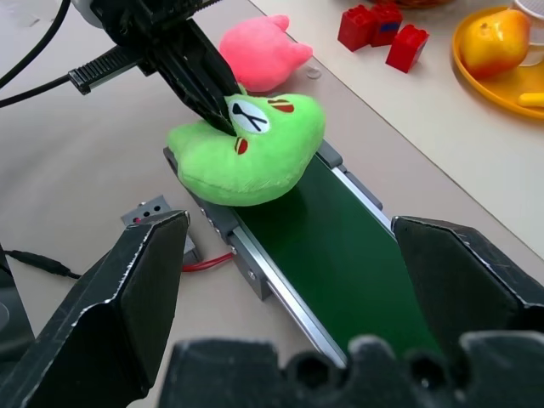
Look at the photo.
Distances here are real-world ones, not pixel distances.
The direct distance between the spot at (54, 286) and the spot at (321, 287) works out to 9 in.
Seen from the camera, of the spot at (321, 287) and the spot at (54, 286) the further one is the spot at (54, 286).
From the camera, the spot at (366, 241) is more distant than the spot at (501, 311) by 7 in.
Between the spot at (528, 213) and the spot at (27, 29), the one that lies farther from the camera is the spot at (27, 29).
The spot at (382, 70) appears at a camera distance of 16 in.
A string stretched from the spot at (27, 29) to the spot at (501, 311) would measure 22 in.
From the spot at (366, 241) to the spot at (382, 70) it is 11 in.
